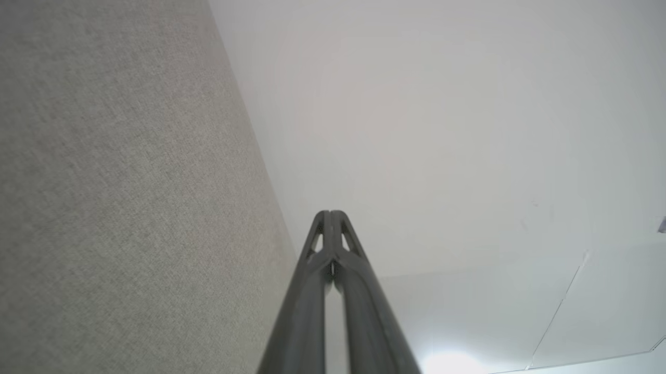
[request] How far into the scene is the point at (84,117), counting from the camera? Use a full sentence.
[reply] Relative to the camera, the point at (84,117) sits at a depth of 14.7 centimeters.
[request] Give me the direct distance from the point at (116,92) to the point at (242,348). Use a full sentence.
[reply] A straight line from the point at (116,92) to the point at (242,348) would be 27.1 centimeters long.
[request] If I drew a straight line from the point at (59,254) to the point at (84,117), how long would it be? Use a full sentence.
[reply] The real-world distance between the point at (59,254) and the point at (84,117) is approximately 7.9 centimeters.
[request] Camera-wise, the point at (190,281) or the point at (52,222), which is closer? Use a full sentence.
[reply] In the comparison between the point at (190,281) and the point at (52,222), the closer to the camera is the point at (52,222).
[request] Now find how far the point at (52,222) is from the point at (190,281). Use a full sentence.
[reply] A straight line from the point at (190,281) to the point at (52,222) would be 11.2 centimeters long.
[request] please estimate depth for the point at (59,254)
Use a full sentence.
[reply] The point at (59,254) appears at a camera distance of 12.5 centimeters.
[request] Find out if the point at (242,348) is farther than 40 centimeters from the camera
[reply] no
